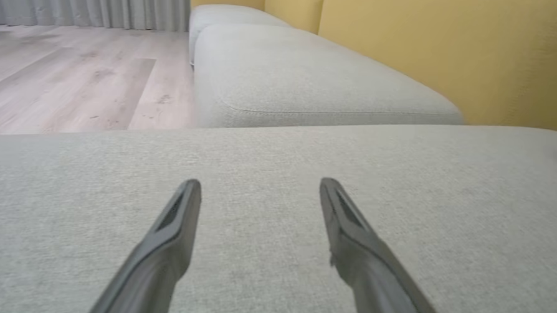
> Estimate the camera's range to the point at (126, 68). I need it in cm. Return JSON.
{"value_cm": 184.0}
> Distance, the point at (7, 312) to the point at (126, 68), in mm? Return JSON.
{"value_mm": 1995}
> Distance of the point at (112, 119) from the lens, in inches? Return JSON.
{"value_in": 46.9}
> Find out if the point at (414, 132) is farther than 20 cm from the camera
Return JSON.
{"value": true}
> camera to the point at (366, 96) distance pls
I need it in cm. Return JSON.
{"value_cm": 62.0}
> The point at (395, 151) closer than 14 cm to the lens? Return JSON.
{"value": false}
